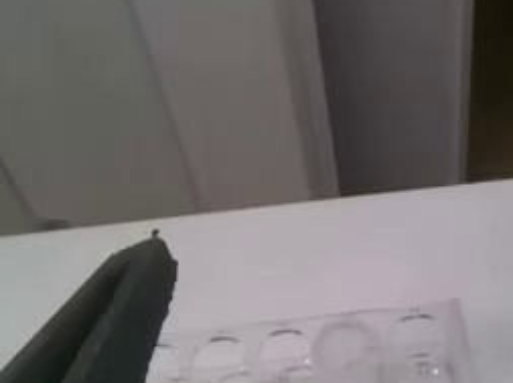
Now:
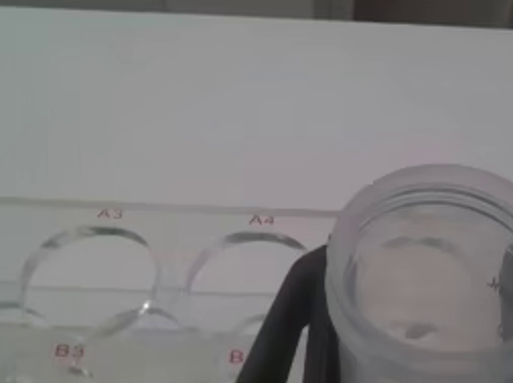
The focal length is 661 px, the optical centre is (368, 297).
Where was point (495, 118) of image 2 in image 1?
[405, 248]
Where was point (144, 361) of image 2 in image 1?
out of view
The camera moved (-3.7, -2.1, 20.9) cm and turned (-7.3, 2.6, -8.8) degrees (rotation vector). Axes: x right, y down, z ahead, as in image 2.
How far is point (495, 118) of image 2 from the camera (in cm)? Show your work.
In image 1: (405, 248)
Lens distortion: small
Without the rotation = (405, 248) rotated by (7.3, -2.6, 8.8) degrees = (389, 167)
Parallax in x = 389 - 495 = -106 px
Pixels from centre = 389 - 368 = 21 px
Depth = (focal length * move right - pixels from centre * move ahead) / parallax = (661 * (-3.7) - 21 * 20.9) / (-106) = (-2445.7 - 438.9) / (-106) = -2884.6 / (-106) = 27.2 cm
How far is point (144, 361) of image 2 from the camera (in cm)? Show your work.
In image 1: out of view, so can't triangulate
Estimated depth ~ 13.6 cm
